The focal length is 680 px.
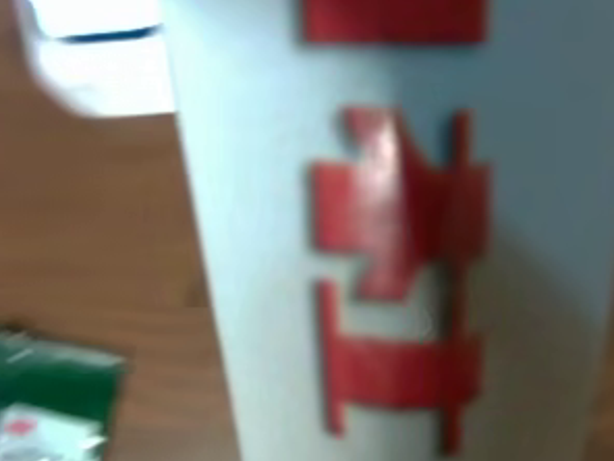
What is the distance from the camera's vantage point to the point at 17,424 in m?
0.44

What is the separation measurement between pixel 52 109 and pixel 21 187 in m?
0.06

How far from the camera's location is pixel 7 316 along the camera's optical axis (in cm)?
46.8

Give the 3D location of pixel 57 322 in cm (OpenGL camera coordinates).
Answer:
(-16.1, -6.1, -46.0)

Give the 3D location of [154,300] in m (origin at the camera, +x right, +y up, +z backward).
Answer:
(-0.096, -0.046, -0.449)

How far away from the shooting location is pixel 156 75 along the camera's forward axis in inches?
15.98

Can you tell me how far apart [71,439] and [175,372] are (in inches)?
2.96

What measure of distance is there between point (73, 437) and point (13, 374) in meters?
0.06

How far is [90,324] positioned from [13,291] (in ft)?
0.19

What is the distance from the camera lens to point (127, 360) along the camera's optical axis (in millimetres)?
446

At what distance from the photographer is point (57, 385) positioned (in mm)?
446

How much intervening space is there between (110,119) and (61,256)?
3.79 inches

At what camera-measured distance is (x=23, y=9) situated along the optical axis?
500 millimetres

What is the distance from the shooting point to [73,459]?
17.01 inches

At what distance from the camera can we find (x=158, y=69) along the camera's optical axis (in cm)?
40.4

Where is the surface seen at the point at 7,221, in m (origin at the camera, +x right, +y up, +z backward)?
(-0.197, 0.005, -0.479)

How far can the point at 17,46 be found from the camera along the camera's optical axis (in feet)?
1.63
